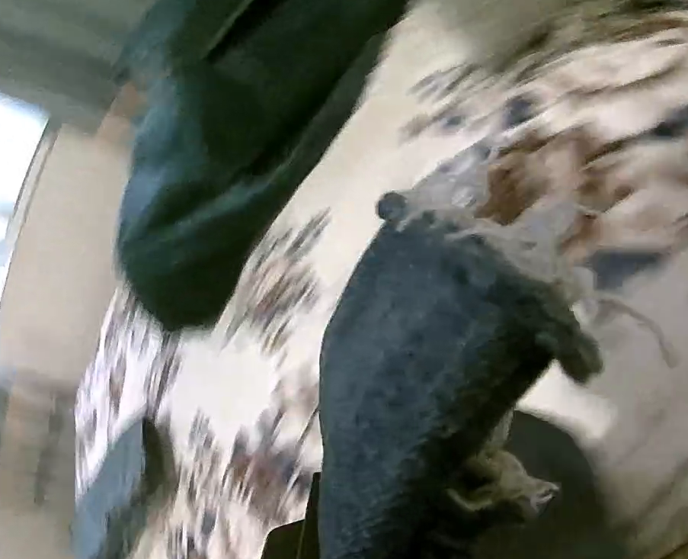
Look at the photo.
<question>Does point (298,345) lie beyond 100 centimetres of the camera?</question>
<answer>nope</answer>
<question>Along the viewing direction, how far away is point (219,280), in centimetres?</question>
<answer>91.9</answer>
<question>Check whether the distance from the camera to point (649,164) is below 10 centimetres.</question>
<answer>nope</answer>
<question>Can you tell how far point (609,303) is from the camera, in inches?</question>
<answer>12.0</answer>
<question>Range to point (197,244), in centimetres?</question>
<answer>88.4</answer>
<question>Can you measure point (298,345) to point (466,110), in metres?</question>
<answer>0.381</answer>
